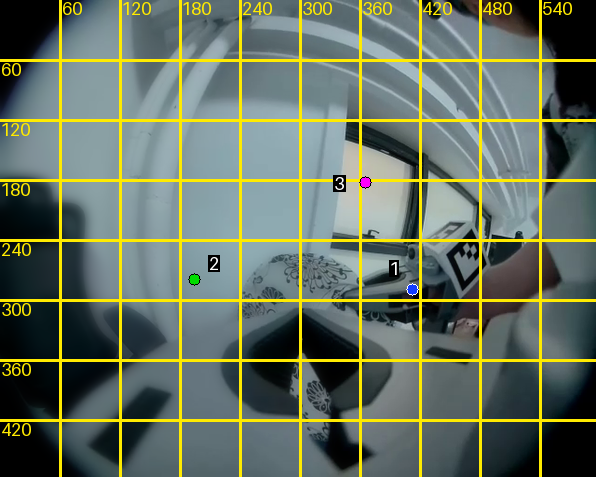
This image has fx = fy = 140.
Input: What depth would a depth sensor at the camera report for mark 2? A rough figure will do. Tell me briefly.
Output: The z-distance from the camera to mark 2 is 541mm.
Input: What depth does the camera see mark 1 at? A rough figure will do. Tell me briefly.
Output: Mark 1 has a depth from the camera of 135mm.
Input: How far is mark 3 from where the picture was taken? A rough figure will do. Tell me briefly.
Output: Mark 3 is at a depth of 827mm.
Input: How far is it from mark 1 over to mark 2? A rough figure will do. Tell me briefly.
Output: Mark 1 and mark 2 sit about 738mm from each other.
